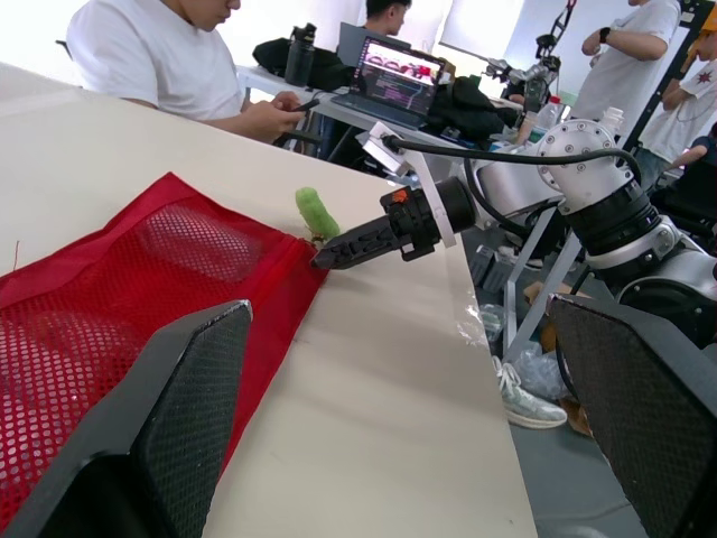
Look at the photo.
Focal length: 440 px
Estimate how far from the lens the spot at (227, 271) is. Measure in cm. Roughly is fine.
Close to 33 cm.
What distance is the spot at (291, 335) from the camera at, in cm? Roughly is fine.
Around 32 cm.
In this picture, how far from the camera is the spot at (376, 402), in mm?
288 mm or so.
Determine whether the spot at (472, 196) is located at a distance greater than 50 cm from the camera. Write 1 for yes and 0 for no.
0
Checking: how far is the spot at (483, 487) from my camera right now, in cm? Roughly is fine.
About 26 cm.
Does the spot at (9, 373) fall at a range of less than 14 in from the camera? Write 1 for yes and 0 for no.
1
